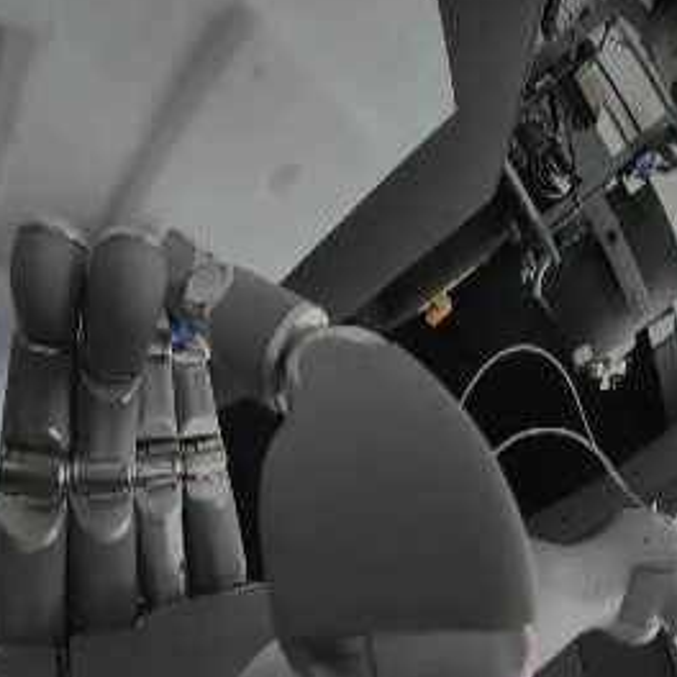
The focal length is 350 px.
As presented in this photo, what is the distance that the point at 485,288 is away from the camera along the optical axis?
8.474 feet

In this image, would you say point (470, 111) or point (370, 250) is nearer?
point (470, 111)

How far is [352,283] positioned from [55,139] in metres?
0.386

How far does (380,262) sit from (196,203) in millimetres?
342

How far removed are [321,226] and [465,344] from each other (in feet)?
9.175

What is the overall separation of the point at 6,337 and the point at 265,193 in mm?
115

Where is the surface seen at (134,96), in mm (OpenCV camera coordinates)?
(-46, -49, 67)

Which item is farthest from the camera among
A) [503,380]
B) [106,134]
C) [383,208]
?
[503,380]

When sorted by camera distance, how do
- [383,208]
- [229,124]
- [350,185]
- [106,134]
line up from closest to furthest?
[106,134]
[229,124]
[350,185]
[383,208]

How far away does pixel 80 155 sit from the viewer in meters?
0.067

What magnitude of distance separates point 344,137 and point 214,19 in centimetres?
8.3

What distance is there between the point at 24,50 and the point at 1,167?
0.082 feet

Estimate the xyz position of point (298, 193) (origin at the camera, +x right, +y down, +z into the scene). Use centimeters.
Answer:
(-1.7, -5.5, 15.8)

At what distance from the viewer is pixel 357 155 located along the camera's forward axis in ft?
0.542

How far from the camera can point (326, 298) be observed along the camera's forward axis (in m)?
0.423

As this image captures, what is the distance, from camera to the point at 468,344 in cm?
278.6

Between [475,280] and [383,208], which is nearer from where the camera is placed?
[383,208]

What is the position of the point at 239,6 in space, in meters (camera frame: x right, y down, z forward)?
(-0.019, -0.065, 0.068)

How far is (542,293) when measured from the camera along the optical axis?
1113 millimetres

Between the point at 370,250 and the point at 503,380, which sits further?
the point at 503,380

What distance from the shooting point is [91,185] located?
0.250 feet

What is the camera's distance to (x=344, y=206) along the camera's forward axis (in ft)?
0.690

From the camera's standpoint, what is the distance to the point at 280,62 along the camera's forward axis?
0.287 ft
